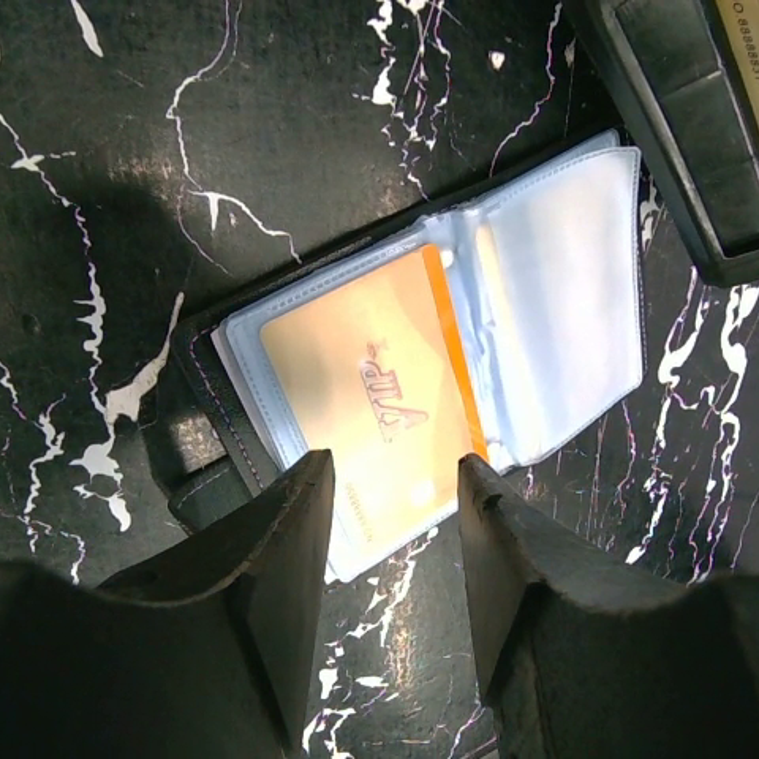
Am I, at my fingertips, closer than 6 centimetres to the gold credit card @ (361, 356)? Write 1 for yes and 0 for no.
1
